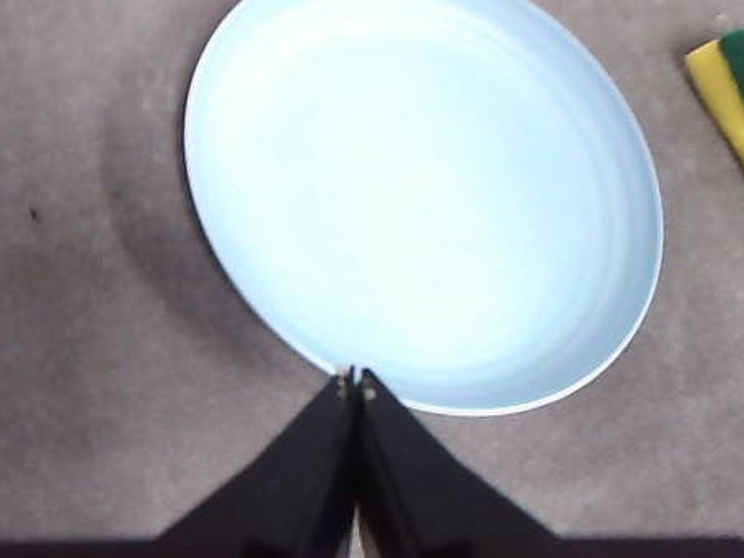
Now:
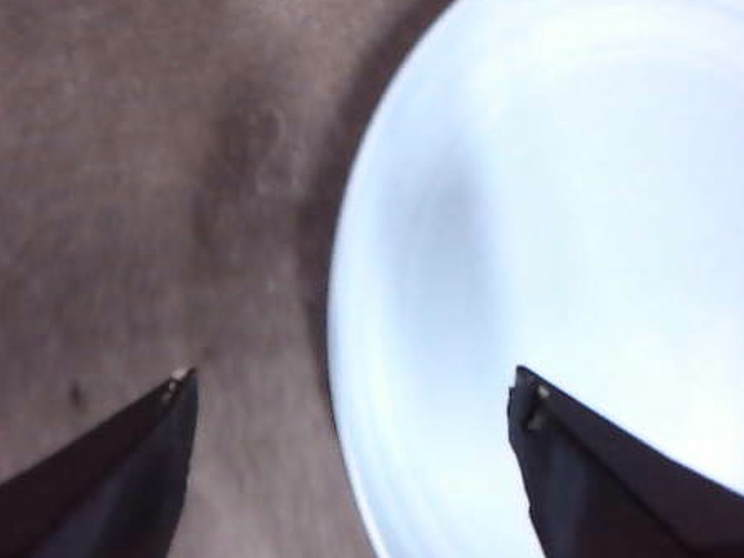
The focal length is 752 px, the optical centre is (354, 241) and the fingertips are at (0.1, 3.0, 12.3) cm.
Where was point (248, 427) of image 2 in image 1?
[144, 234]
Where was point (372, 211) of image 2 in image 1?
[217, 115]
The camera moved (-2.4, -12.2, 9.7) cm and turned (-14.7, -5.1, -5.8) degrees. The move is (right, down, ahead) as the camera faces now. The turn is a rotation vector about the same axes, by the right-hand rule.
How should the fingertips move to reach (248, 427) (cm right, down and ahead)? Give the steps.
Match in image 1: (144, 234)
Lens distortion: small
Corrected for the turn = (144, 234) rotated by (14.7, 5.1, 5.8) degrees = (220, 20)
Shift in y = 20 − 427 = -407 px
Pixels from centre = 20 − 241 = -221 px
Depth = (focal length × move down − pixels from centre × move ahead) ÷ shift = (752 × (-12.2) − (-221) × 9.7) ÷ (-407) = (-9174.4 − (-2143.7)) ÷ (-407) = -7030.7 ÷ (-407) = 17.3 cm
Right of the camera = (x − centre x) × depth ÷ focal length = (248 − 354) × 17.3 ÷ 752 = -2.4 cm
Down from the camera = (y − centre y) × depth ÷ focal length = (427 − 241) × 17.3 ÷ 752 = 4.3 cm
From the fingertips = (right, down, depth) − fingertips = (-2.4, 4.3, 17.3) − (0.1, 3.0, 12.3) = (-2.5, 1.3, 5.0) cm
If I closed now, would that point be between the fingertips? no
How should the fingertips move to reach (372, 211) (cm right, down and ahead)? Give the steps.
Match in image 1: (217, 115)
Lens distortion: small
Corrected for the turn = (217, 115) rotated by (14.7, 5.1, 5.8) degrees = (302, -105)
Shift in y = -105 − 211 = -316 px
Pixels from centre = -105 − 241 = -346 px
Depth = (focal length × move down − pixels from centre × move ahead) ÷ shift = (752 × (-12.2) − (-346) × 9.7) ÷ (-316) = (-9174.4 − (-3356.2)) ÷ (-316) = -5818.2 ÷ (-316) = 18.4 cm
Right of the camera = (x − centre x) × depth ÷ focal length = (372 − 354) × 18.4 ÷ 752 = 0.4 cm
Down from the camera = (y − centre y) × depth ÷ focal length = (211 − 241) × 18.4 ÷ 752 = -0.7 cm
From the fingertips = (right, down, depth) − fingertips = (0.4, -0.7, 18.4) − (0.1, 3.0, 12.3) = (0.3, -3.7, 6.1) cm
If I closed now, would that point be between the fingertips? no
